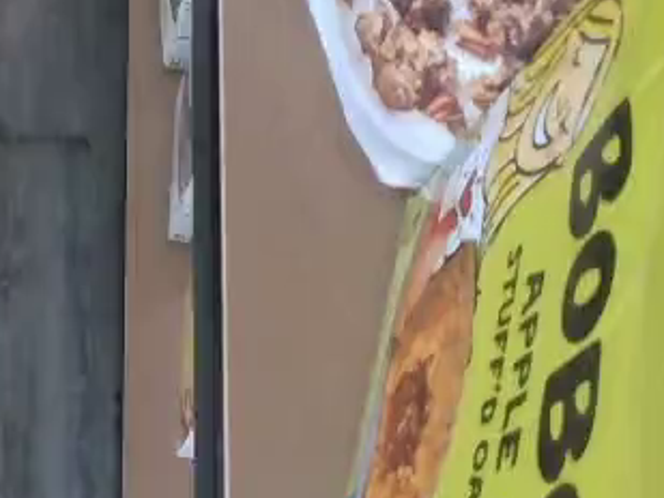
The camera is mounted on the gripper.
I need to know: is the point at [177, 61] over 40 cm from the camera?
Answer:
yes
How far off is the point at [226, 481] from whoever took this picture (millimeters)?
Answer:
approx. 330 mm
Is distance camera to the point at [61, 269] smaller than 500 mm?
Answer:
no
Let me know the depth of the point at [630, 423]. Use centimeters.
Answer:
approx. 18.7 cm
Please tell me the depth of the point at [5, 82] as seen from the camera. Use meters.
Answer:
approx. 1.135 m
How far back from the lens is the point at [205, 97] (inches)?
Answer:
approx. 15.4 in
